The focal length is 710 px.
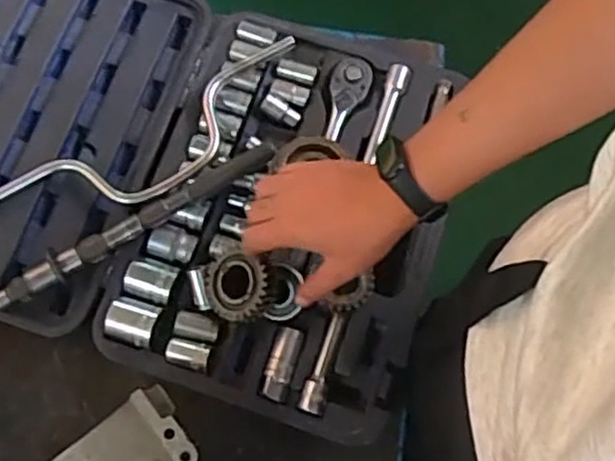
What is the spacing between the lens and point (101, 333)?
0.627m

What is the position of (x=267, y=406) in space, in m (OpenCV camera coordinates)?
(-0.035, 0.154, 0.614)

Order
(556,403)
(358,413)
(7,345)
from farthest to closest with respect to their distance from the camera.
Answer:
(7,345) > (358,413) > (556,403)

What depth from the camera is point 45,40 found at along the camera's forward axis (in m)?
0.738

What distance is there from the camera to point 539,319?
11.92 inches

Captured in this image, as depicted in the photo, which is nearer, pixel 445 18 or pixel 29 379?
pixel 29 379

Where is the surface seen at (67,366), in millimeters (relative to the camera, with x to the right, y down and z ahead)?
(-227, 128, 657)

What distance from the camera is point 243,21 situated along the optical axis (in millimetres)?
711

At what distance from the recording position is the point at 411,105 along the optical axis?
698 millimetres

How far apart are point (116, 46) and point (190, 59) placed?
0.278 feet

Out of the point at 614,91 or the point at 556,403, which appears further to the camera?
the point at 614,91

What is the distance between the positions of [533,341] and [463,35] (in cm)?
192.6

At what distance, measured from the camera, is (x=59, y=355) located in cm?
66.0

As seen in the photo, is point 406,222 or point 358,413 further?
point 358,413

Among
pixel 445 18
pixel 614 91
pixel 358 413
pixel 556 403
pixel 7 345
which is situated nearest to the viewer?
pixel 556 403

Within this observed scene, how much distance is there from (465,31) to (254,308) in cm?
169.6

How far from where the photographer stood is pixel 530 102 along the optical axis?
1.497 feet

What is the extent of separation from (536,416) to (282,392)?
0.342m

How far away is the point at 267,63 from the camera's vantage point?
70.2 centimetres

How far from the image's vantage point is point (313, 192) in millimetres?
533

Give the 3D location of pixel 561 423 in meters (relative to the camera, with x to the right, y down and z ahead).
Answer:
(0.104, 0.079, 0.294)

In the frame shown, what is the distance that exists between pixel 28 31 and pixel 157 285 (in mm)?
322

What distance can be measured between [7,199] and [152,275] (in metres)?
0.163
